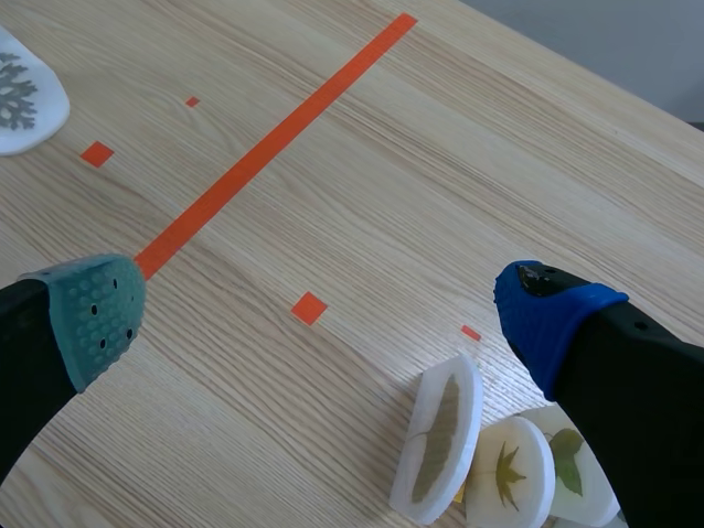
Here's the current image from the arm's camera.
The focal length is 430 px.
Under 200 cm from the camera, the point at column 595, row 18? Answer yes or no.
yes
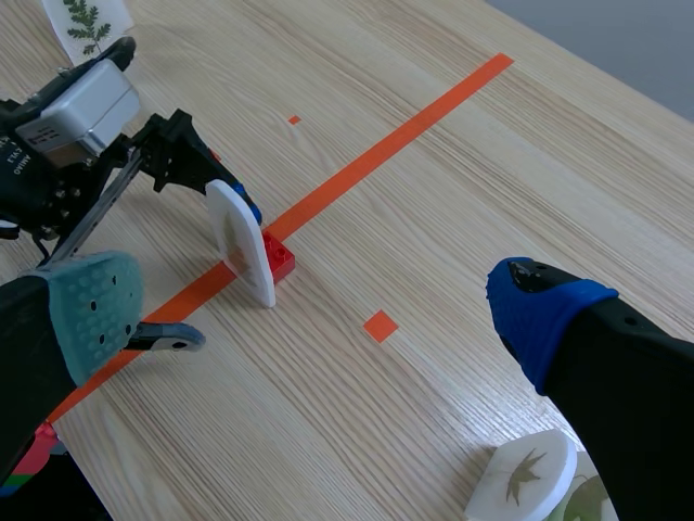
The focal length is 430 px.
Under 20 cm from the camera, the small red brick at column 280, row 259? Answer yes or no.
no
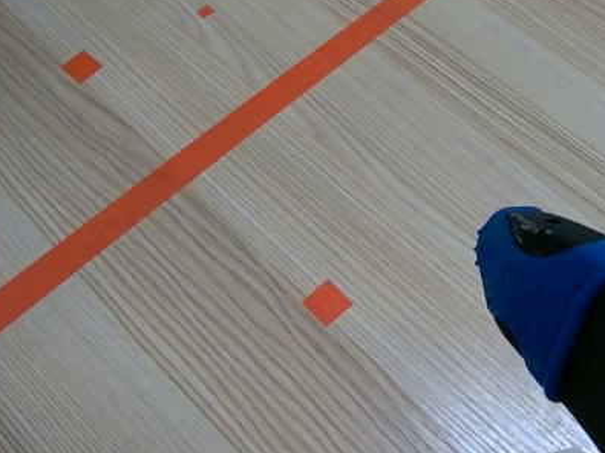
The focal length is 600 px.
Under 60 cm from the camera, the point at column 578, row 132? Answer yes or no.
yes
